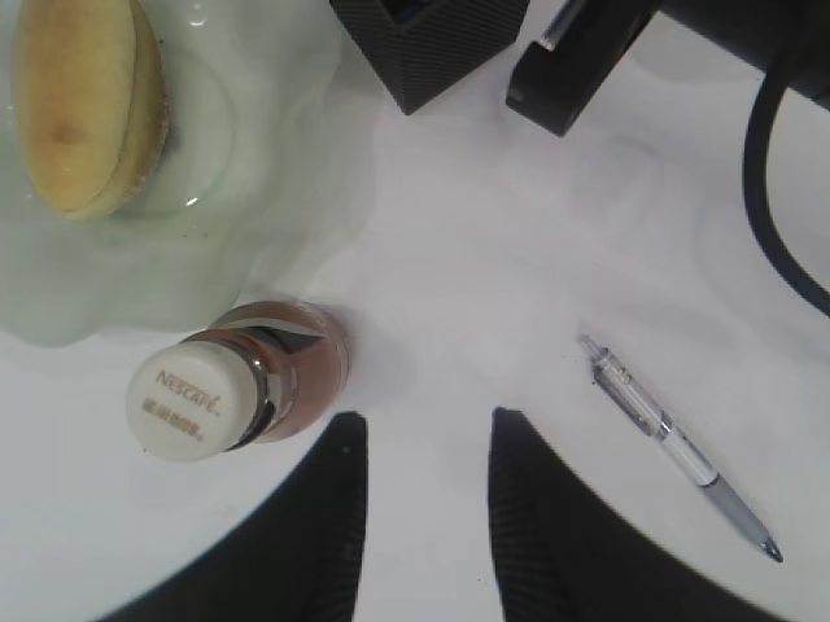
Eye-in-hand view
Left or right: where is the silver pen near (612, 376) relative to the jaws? right
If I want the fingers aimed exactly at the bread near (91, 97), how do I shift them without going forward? left by 14.0cm, up by 5.1cm
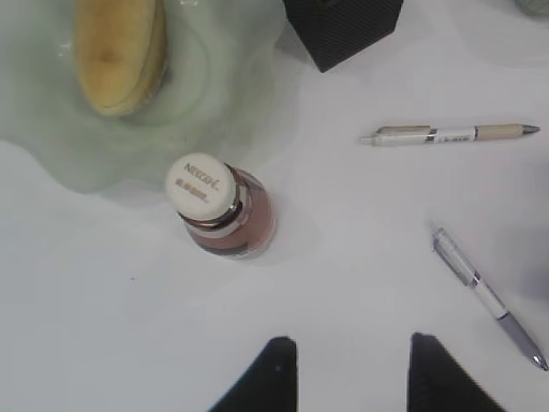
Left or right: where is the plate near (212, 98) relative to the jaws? left
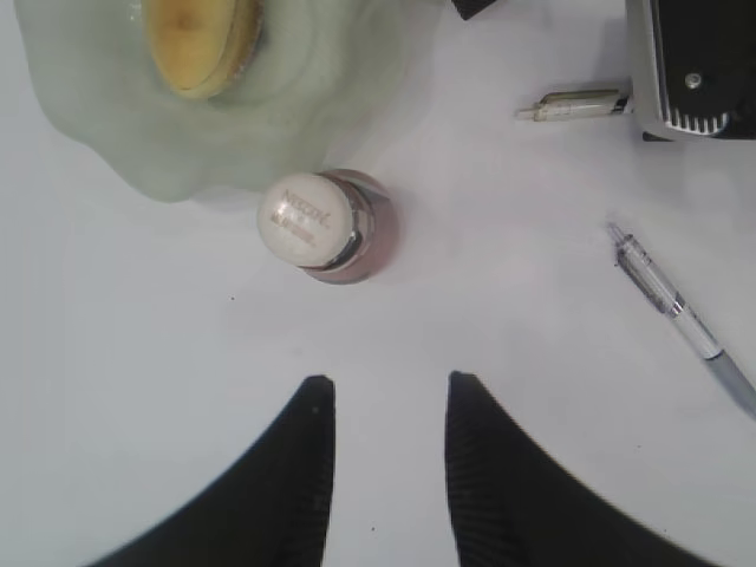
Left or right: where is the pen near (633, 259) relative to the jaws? right
